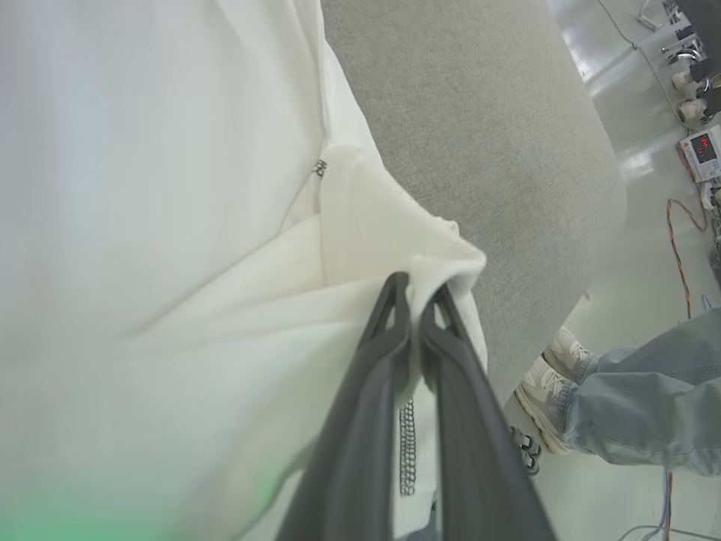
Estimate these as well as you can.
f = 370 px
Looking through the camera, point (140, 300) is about 14.5 cm away.
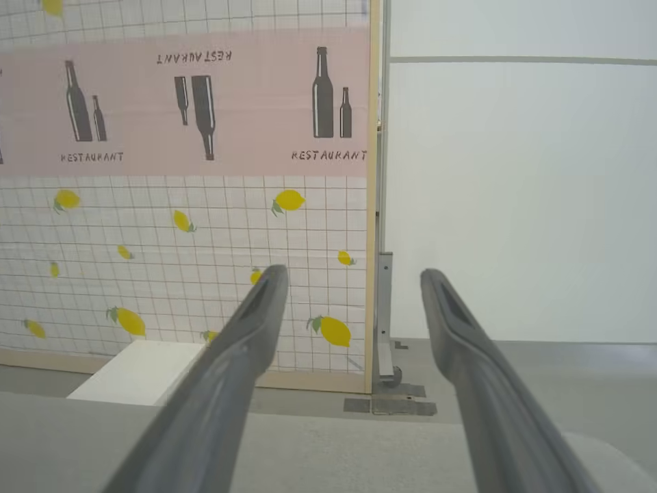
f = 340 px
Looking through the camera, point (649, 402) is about 83.0 cm away.
